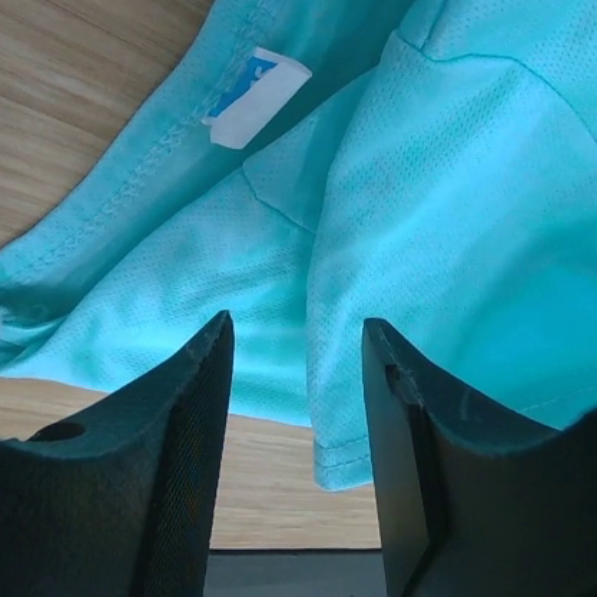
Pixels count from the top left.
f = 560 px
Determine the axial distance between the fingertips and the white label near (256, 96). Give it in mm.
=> ~23 millimetres
